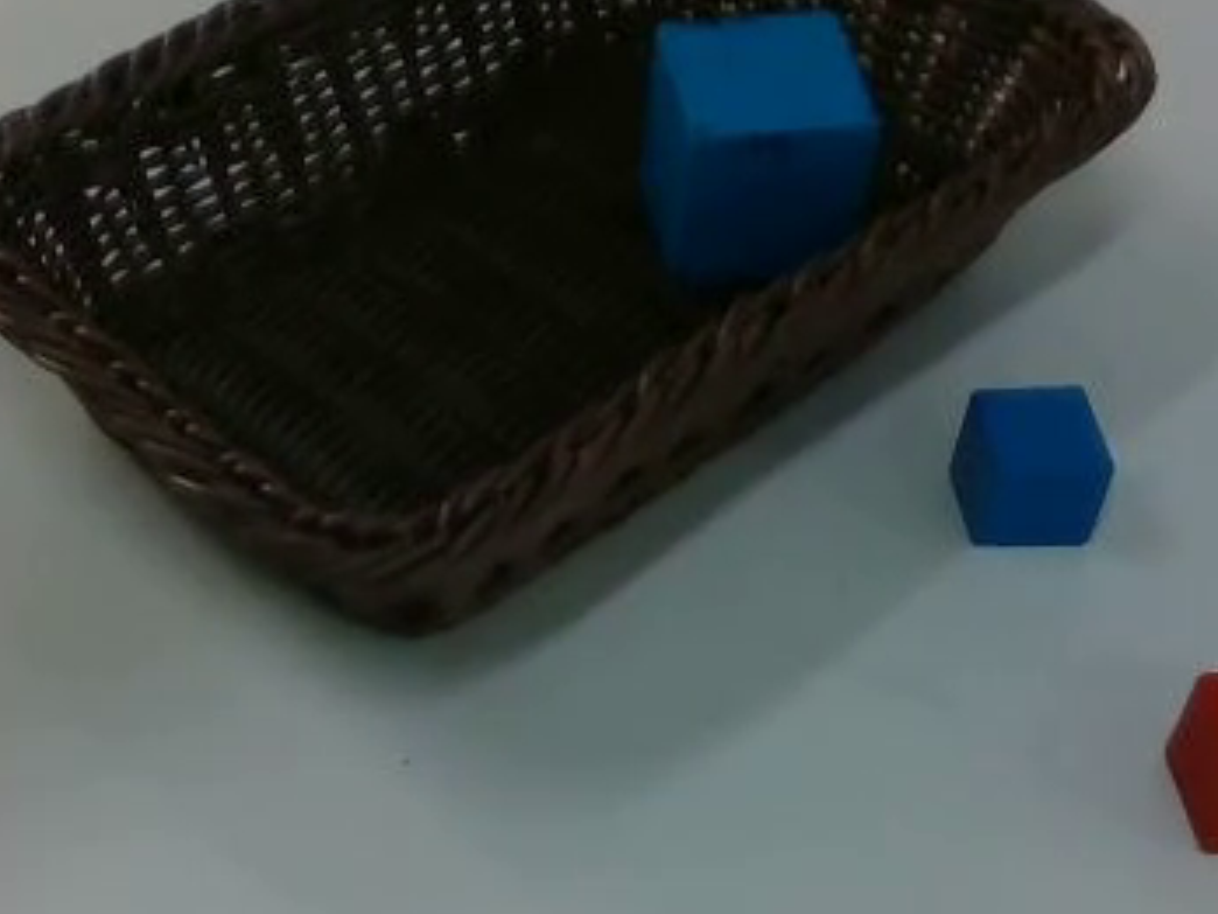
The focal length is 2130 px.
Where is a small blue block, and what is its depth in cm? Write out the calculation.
Location: (1034, 471)
Opposite edges: (953, 465), (1111, 465)
Apparent span = 1111 − 953 = 158 px
True span ≈ 3.9 cm
Distance from the camera = focal length × true span ÷ apparent span = 2130 × 3.9 ÷ 158 = 52.6 cm
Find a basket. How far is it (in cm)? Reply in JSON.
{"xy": [320, 243], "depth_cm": 60.6}
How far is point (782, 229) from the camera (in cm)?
57.4
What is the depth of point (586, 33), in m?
0.66
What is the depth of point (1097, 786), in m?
0.49
